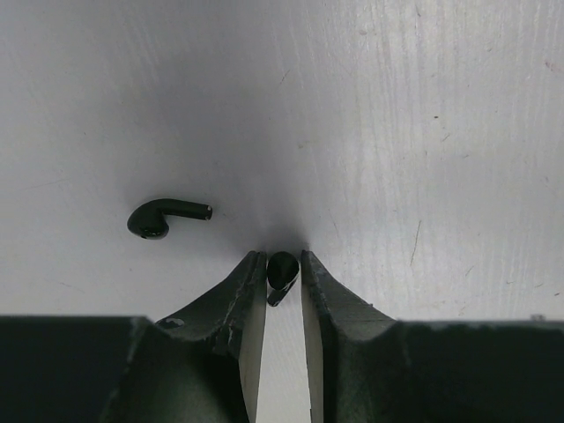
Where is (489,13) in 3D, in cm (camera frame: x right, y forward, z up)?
(6.1, 10.0, 5.9)

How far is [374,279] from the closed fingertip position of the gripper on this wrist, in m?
0.04

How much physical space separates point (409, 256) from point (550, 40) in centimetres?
8.8

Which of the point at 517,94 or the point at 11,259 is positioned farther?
the point at 11,259

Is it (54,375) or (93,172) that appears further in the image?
(93,172)

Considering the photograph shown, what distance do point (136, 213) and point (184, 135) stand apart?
3.7 centimetres

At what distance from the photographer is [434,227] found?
0.462ft

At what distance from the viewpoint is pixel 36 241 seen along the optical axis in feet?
0.49

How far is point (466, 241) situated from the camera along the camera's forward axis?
0.14m

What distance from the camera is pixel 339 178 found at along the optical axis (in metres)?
0.13

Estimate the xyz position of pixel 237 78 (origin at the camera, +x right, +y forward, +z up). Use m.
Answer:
(-0.015, 0.111, 0.044)

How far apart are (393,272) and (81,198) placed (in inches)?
5.31

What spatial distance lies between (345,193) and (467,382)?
0.11m

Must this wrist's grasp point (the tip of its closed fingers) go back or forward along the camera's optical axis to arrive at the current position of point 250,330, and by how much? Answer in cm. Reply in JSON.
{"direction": "back", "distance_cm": 5.6}

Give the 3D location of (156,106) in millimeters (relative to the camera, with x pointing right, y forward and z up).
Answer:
(-43, 116, 37)

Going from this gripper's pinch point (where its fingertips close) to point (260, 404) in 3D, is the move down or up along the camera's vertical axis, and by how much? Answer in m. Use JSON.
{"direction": "down", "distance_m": 0.101}

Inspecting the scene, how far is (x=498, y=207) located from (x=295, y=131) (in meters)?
0.09

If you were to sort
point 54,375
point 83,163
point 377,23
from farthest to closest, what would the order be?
point 83,163 > point 377,23 > point 54,375

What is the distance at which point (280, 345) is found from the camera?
7.23 inches

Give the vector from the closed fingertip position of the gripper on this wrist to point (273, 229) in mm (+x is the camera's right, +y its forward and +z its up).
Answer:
(-4, -6, 12)

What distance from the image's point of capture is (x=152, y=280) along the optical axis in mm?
160

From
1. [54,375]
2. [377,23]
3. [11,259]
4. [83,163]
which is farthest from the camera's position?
[11,259]

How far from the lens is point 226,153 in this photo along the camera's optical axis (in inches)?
4.94

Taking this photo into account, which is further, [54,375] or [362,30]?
[362,30]

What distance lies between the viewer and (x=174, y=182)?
0.433 feet

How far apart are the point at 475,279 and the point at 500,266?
0.01 m

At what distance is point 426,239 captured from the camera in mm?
144
